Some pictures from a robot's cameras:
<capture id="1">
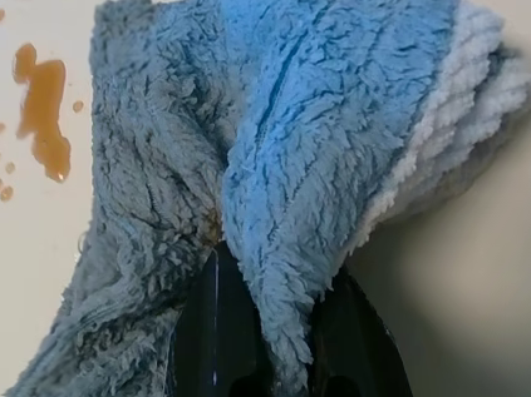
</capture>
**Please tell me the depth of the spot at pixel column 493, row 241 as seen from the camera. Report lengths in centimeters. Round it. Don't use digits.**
twelve centimetres

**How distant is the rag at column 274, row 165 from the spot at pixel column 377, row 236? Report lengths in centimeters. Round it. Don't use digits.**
five centimetres

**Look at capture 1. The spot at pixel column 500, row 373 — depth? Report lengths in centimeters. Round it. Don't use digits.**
eleven centimetres

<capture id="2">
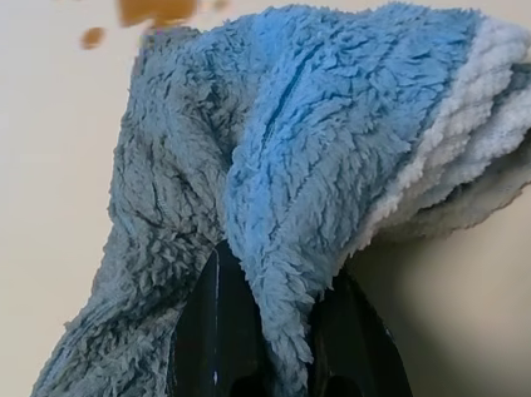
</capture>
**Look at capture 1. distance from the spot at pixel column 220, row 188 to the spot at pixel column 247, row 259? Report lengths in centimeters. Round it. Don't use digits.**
two centimetres

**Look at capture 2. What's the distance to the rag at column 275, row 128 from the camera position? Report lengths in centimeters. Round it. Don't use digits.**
ten centimetres

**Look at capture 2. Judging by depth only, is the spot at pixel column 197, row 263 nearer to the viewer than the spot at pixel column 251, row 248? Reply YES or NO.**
NO

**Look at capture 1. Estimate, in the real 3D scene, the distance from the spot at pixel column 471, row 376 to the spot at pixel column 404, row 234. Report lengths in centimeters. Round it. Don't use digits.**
four centimetres

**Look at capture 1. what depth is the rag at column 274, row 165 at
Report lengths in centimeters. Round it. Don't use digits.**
ten centimetres

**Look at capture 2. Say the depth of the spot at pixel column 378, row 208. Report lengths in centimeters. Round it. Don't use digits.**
ten centimetres

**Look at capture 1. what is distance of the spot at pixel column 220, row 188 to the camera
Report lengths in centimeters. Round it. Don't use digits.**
eleven centimetres

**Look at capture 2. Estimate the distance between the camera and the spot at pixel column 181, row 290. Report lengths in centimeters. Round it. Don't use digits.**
twelve centimetres

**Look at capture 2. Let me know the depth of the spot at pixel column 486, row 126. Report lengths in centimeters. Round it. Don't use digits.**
eleven centimetres

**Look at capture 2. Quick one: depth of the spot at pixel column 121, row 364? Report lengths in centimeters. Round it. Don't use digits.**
eleven centimetres

